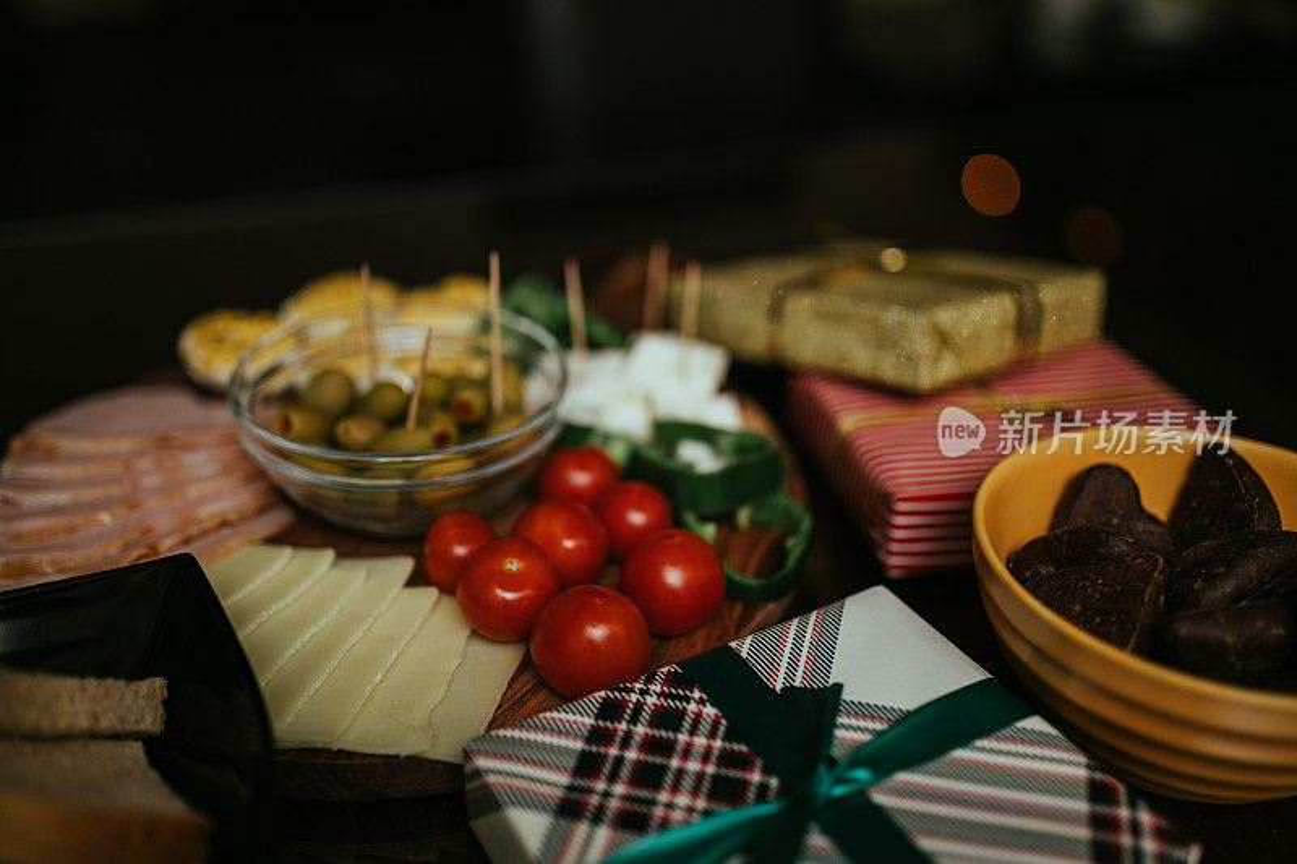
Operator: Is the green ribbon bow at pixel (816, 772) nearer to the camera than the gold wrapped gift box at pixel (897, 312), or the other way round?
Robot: The green ribbon bow
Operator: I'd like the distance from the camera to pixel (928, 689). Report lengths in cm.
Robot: 33.7cm
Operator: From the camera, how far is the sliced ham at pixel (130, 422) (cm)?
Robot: 52.1cm
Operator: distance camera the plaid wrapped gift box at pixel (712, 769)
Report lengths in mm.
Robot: 320mm
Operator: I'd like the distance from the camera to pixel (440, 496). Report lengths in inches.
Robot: 17.4in
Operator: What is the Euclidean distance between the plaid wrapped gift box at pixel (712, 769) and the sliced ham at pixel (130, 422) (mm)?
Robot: 318mm
